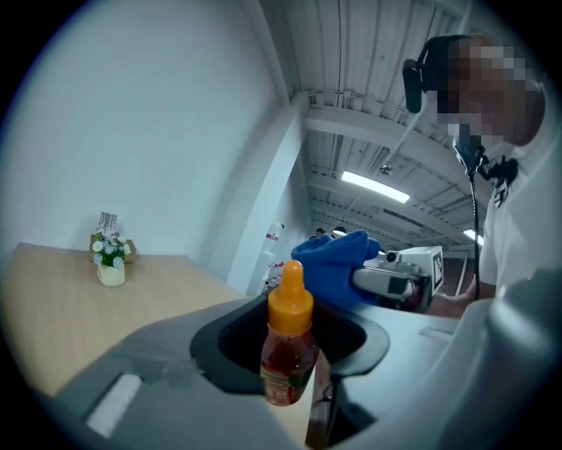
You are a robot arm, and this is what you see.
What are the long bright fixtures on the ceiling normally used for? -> Lighting the room
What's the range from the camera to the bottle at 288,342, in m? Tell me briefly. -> 0.08 m.
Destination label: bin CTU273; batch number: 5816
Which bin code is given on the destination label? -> The bin code on the label is CTU273.
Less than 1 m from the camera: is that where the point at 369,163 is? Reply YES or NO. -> NO
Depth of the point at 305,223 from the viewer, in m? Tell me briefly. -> It's roughly 4.93 m from the lens.
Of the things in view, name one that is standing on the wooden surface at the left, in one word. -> Flowers
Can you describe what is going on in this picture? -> A fisheye view shows a bottle with an orange cap close to the camera, beside a light wooden surface with a small pot of flowers on it. On the right, a person in a white top wearing a device on their head stands near some equipment and something blue. The room has pale walls and a white ceiling with beams and bright strip lights.
